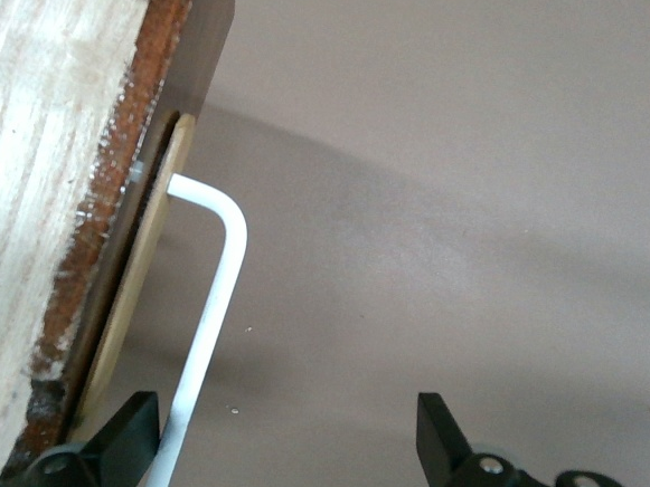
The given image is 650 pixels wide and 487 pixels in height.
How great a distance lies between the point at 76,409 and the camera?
0.129 metres

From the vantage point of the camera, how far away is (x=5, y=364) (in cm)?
17.5

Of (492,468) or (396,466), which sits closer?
(492,468)

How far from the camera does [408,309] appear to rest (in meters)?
0.306

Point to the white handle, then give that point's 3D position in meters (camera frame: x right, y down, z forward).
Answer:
[207, 324], at (-0.038, 0.026, 0.137)

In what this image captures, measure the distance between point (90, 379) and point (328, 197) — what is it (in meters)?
0.198

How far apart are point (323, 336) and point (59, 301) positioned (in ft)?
0.660

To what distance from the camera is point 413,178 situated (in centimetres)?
31.0

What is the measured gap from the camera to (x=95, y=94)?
0.181 metres

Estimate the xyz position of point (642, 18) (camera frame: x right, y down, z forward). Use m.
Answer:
(0.247, -0.175, 0.343)

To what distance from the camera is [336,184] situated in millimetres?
301

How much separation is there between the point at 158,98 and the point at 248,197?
0.171 meters

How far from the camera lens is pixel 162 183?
14.1cm

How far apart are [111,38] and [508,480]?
21.1 centimetres

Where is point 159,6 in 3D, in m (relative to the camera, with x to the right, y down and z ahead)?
(-0.046, -0.066, 0.119)

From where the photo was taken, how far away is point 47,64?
0.179 m

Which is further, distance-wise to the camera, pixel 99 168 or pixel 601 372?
pixel 601 372
